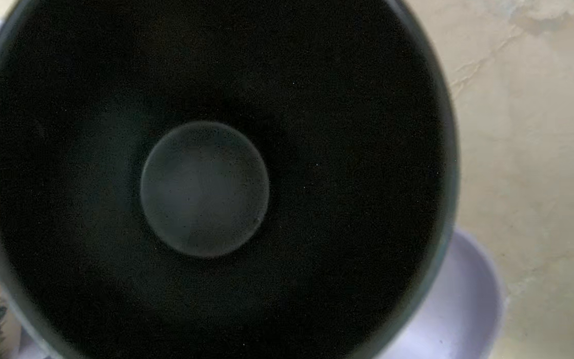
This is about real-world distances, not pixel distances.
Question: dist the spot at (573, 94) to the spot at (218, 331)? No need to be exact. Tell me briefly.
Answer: Around 20 cm.

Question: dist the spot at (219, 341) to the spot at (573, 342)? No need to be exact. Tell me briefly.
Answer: Around 19 cm.

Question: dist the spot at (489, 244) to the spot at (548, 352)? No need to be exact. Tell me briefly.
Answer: Around 5 cm.

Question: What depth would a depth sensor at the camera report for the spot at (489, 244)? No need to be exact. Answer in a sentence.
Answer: Its depth is about 20 cm.

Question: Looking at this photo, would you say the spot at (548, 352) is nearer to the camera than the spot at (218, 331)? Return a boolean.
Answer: false

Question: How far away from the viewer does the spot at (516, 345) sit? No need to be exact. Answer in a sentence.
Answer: It's about 20 cm away.

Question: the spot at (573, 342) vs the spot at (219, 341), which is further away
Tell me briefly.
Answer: Farther: the spot at (573, 342)

